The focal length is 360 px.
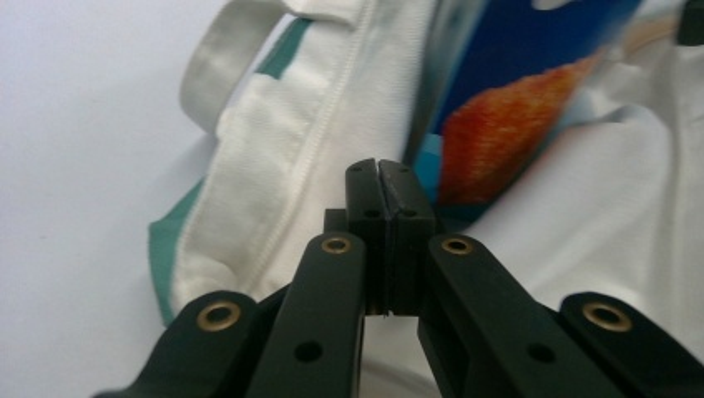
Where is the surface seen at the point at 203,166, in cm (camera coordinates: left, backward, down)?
(8.6, -20.7, -1.9)

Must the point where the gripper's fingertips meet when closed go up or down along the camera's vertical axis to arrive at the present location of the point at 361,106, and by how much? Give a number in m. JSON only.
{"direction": "up", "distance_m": 0.026}

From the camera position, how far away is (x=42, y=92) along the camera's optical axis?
0.222 meters

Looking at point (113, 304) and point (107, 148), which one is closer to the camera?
point (113, 304)

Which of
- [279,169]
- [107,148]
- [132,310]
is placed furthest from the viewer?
[107,148]

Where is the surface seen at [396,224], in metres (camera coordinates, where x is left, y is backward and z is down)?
(-0.010, -0.083, 0.006)

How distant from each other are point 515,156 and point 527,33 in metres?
0.056

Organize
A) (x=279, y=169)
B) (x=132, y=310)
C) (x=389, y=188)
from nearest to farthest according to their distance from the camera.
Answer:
(x=389, y=188)
(x=279, y=169)
(x=132, y=310)

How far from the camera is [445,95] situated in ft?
0.418

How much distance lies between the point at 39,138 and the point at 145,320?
0.132m

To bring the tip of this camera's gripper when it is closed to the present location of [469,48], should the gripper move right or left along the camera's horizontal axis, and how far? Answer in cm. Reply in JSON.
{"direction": "right", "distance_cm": 3.3}

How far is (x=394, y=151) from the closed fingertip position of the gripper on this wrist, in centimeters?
2.2

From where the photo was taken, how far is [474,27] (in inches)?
4.33

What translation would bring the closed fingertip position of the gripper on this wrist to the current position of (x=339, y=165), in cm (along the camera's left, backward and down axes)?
(0.9, -1.5, -0.7)

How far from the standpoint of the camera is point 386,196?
0.311 ft

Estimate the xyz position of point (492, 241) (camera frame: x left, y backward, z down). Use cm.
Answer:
(-5.4, -13.8, 1.6)

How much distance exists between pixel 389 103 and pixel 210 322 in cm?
8.7

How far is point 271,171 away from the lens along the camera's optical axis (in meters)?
0.118

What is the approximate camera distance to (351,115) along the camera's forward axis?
0.397 feet

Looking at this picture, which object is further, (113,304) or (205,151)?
(205,151)

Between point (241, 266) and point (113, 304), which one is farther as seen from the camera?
point (113, 304)

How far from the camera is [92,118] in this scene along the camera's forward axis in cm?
21.6

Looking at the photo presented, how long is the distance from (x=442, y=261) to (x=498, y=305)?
13 mm

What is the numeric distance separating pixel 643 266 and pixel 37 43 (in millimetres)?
394

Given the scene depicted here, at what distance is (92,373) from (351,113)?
0.147m

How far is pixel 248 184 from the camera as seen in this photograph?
116 millimetres

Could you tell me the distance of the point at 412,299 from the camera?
8.7 cm
